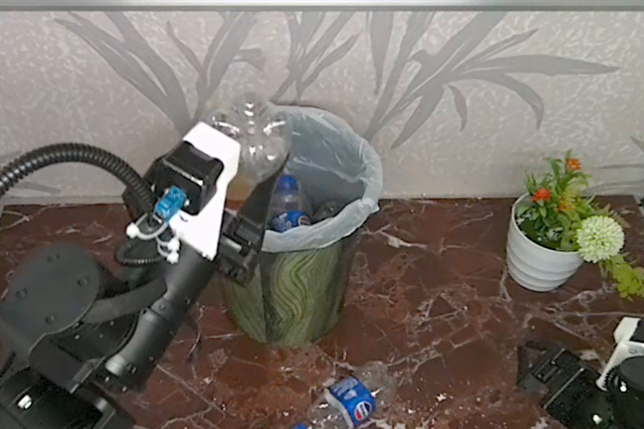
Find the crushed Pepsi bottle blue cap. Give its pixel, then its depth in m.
(350, 402), 0.941 m
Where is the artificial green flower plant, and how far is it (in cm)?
(560, 206), 100.9 cm
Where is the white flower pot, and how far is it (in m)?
(538, 266), 1.053 m
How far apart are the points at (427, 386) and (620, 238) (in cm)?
33.4
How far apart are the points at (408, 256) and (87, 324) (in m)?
0.826
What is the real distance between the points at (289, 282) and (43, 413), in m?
0.489
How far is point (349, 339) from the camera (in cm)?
106.3
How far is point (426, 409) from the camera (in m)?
0.984
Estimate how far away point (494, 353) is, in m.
1.042
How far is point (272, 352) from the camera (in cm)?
104.0
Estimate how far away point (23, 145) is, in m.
1.186
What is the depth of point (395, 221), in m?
1.208
